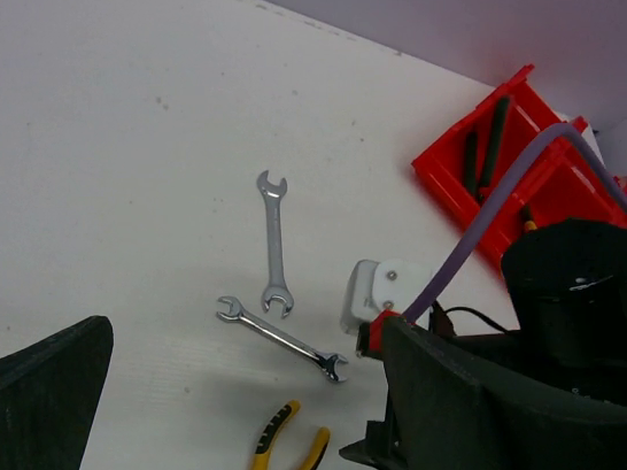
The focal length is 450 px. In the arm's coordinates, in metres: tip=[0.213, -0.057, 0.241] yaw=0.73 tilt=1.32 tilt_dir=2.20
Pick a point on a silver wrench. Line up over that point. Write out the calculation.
Silver wrench: pixel (326, 361)
Spot straight below the gripper: (149, 414)
Error right in the image ≈ 0.164 m
Error up in the image ≈ 0.056 m
Image right, in the arm's axes = (cos(yaw), sin(yaw)) = (cos(0.73), sin(0.73)) = (0.745, 0.667)
Image up, in the arm's axes = (-sin(yaw), cos(yaw)) = (-0.667, 0.745)
Move = error right · image right + error up · image up = 0.164 · (0.745, 0.667) + 0.056 · (-0.667, 0.745) = (0.085, 0.151) m
Target = tip + move = (0.213, -0.057) + (0.085, 0.151) = (0.298, 0.094) m
Length of the move = √(0.085² + 0.151²) = 0.173 m
Lined up before moving (within 0.02 m)? 0.173 ≥ 0.02, so no
